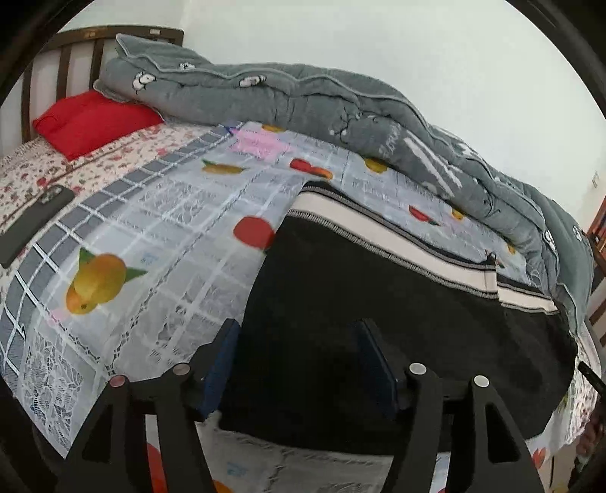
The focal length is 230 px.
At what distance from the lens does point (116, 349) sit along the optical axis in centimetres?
11.1

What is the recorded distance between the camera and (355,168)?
44.9cm

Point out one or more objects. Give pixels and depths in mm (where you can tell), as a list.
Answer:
- black phone (34, 224)
- floral sheet (57, 167)
- red pillow (91, 121)
- grey quilt (341, 110): 458 mm
- fruit-print bedspread (152, 235): 184 mm

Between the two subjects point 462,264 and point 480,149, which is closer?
point 462,264

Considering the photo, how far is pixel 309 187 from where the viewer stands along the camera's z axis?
0.831ft

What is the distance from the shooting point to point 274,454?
0.340ft

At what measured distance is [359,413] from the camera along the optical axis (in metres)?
0.118

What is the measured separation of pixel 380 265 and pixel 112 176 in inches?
14.60

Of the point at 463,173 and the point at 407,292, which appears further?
the point at 463,173

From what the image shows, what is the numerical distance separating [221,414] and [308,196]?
0.215m

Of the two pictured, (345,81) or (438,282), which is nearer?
(438,282)

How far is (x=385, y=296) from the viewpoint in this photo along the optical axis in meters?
0.190

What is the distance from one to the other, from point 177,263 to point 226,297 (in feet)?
0.174

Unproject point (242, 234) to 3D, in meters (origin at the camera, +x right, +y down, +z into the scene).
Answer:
(-0.055, -0.028, 0.221)

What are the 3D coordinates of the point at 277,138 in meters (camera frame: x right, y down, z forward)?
(-0.046, -0.261, 0.439)

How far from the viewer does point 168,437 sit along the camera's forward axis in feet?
0.139

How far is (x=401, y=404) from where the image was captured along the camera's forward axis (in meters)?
0.062

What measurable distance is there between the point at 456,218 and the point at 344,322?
1.618ft
